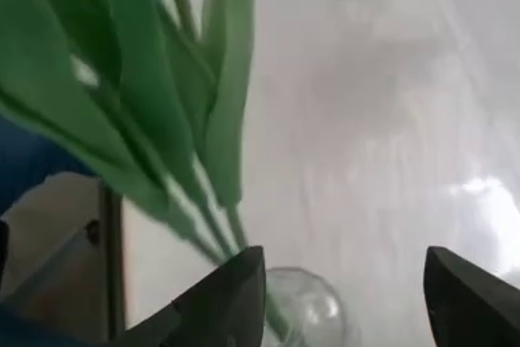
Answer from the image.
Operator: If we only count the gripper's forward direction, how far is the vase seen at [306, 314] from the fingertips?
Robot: about 0.164m
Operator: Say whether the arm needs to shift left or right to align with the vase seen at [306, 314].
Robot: left
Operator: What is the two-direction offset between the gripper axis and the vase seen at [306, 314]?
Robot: left by 0.011m / down by 0.133m
